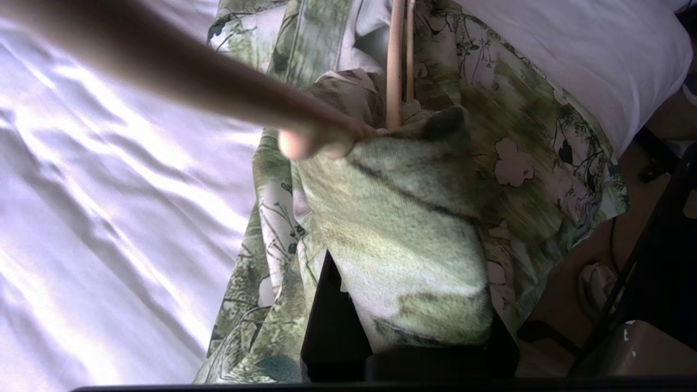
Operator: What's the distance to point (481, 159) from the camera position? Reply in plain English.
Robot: Point (481, 159) lies at roughly 12 inches from the camera.
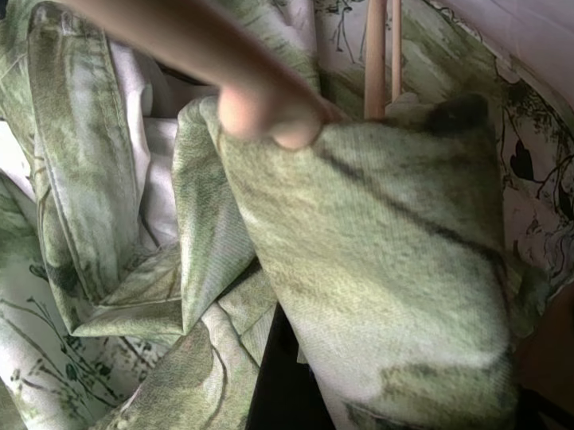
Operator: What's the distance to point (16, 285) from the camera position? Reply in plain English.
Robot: Point (16, 285) lies at roughly 8 inches from the camera.
